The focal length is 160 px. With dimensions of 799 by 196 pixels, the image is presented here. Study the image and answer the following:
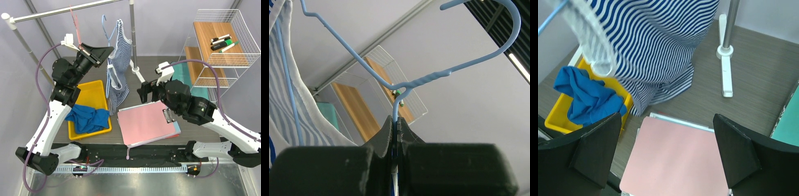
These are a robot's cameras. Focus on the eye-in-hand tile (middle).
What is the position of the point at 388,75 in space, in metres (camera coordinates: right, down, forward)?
(-0.058, -0.118, 0.805)

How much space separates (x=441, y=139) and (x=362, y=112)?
409mm

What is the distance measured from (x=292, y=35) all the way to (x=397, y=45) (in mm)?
485

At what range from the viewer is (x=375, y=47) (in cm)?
90.1

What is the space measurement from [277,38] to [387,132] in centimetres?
19.1

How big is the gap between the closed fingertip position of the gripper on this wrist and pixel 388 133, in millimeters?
49

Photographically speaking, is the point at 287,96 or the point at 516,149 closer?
the point at 287,96

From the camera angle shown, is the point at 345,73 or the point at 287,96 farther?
the point at 345,73

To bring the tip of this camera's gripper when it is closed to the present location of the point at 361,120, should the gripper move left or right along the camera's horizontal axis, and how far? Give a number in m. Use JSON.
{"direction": "left", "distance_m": 0.152}

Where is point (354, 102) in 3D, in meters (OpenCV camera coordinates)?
(-0.196, 0.015, 0.695)

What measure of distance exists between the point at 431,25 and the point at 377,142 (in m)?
0.860

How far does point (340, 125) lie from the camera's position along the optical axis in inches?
33.55

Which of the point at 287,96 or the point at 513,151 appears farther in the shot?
the point at 513,151

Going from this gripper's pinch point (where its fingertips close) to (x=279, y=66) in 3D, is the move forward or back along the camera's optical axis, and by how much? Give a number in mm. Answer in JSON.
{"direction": "forward", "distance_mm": 39}

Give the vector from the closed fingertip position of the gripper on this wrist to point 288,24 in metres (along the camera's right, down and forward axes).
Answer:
(-0.134, -0.111, 0.047)

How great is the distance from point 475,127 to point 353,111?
0.558m

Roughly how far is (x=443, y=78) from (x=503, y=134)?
373 mm

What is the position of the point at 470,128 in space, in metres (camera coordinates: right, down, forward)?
(0.333, 0.139, 0.759)

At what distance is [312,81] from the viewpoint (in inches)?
35.47

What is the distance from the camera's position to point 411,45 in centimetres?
85.1

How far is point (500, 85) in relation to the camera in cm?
72.9

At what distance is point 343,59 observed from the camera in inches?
34.87

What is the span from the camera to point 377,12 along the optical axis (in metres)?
0.716

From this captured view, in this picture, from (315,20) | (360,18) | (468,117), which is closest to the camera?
(315,20)

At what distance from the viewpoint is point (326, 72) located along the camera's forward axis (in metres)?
0.904

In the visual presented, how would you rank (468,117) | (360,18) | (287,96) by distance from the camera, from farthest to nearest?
(468,117) → (360,18) → (287,96)

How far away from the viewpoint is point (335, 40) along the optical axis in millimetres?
724
